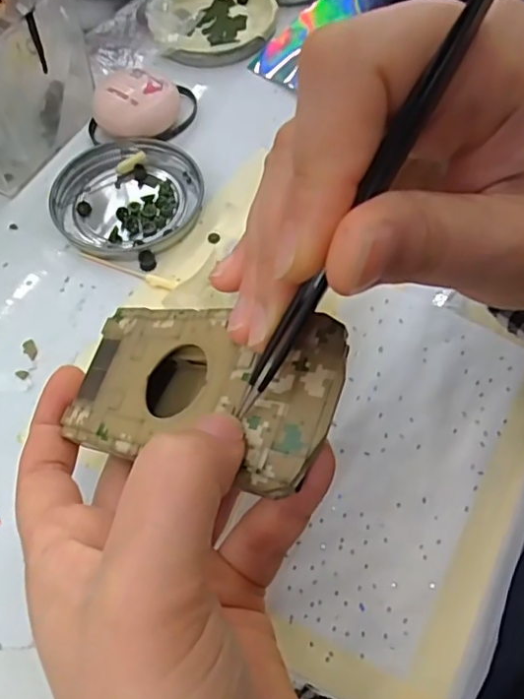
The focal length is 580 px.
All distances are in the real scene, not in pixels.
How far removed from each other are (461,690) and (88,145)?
1.053 ft

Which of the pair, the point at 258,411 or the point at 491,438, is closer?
the point at 258,411

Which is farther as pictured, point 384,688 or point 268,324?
point 384,688

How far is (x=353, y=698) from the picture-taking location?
19.3 centimetres

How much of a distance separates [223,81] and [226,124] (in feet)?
0.123

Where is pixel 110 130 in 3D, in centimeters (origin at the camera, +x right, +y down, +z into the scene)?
(-8.5, -12.1, 33.0)

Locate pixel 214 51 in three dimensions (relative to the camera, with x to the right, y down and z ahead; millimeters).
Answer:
(-31, -184, 377)

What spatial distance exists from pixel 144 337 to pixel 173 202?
0.477ft

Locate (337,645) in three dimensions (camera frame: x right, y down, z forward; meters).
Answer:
(0.027, 0.106, 0.203)

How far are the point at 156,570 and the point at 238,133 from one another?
297 mm

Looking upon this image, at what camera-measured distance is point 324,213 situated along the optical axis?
122mm

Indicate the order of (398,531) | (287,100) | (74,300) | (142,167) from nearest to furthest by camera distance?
(398,531) → (74,300) → (142,167) → (287,100)

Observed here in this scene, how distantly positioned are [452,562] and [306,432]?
0.116 metres

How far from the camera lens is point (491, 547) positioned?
0.224m

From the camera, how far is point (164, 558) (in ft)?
0.358

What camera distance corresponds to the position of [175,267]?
29.4cm

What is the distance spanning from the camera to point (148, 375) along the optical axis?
181 millimetres

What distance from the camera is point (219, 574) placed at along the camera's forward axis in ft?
0.551

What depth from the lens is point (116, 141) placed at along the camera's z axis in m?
0.334

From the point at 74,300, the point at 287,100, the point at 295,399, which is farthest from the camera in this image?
the point at 287,100

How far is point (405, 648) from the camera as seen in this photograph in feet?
0.668

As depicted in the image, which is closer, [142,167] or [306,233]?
[306,233]
